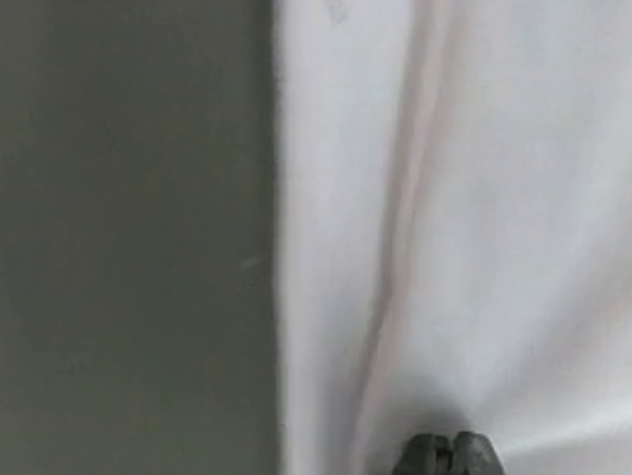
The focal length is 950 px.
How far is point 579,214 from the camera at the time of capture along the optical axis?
0.136 m

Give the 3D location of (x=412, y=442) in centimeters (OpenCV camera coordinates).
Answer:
(1.4, 3.0, 13.6)

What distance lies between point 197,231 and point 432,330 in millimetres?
37

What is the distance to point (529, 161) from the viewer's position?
135 millimetres

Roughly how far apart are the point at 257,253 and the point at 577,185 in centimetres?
4.7

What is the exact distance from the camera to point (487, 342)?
0.139m

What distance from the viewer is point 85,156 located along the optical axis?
0.134 meters

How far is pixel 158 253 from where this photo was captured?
138 mm

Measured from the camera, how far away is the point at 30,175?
13.4cm

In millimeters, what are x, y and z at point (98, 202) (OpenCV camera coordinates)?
(-29, -4, 136)

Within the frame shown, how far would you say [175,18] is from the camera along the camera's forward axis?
0.132m

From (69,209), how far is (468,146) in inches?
2.20

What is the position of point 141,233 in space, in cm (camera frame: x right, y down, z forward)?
(-2.4, 0.0, 13.7)

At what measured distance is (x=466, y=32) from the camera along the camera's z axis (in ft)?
0.434

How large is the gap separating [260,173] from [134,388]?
37mm

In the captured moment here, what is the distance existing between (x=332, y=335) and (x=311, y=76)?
1.46 inches

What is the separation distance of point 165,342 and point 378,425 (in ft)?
0.110

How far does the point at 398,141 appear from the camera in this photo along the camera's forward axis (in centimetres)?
13.5
